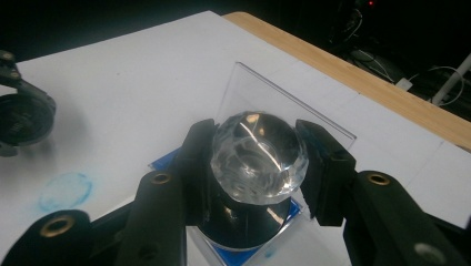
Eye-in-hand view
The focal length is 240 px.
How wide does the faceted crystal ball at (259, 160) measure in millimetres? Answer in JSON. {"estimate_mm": 35}
